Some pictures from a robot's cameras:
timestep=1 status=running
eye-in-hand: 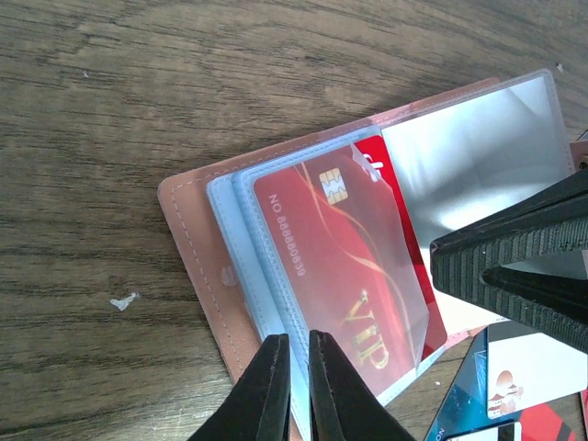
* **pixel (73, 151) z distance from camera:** 10 cm
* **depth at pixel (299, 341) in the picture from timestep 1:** 11 cm
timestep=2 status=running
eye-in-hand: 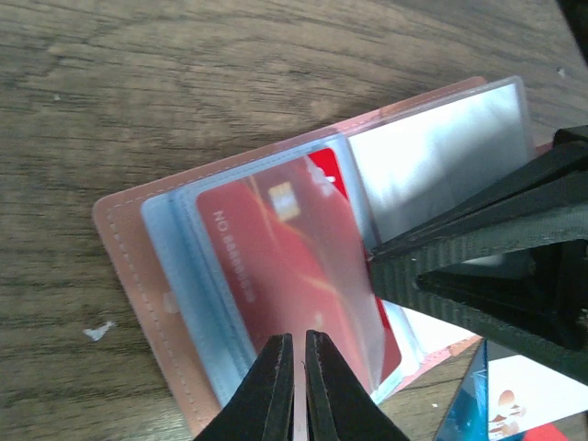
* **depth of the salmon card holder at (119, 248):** 10 cm
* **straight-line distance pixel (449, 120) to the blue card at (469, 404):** 12 cm
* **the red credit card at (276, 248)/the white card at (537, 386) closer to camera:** the red credit card
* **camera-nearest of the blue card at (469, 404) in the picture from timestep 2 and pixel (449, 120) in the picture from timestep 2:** pixel (449, 120) in the picture from timestep 2
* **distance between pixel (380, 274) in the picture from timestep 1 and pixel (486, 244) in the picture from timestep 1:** 4 cm
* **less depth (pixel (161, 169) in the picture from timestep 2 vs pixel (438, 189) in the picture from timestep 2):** pixel (161, 169) in the picture from timestep 2
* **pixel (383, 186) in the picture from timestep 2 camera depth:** 13 cm
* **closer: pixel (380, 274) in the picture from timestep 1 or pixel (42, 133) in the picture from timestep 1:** pixel (42, 133) in the picture from timestep 1
